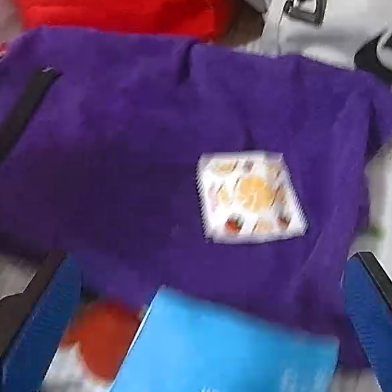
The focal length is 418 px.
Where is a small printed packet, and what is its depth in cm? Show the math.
Location: (249, 196)
Edge pixels: (201, 203), (294, 191)
Size in the image = √((294 − 201)² + (203 − 191)²) = 94 px
Real size ≈ 6.3 cm
Distance from the camera = focal length × real size / size in the image = 418 × 6.3 / 94 = 28.0 cm
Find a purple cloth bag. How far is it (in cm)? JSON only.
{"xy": [135, 160], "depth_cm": 30.6}
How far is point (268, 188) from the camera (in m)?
0.28
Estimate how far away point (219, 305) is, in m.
0.22
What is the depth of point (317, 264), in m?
0.21
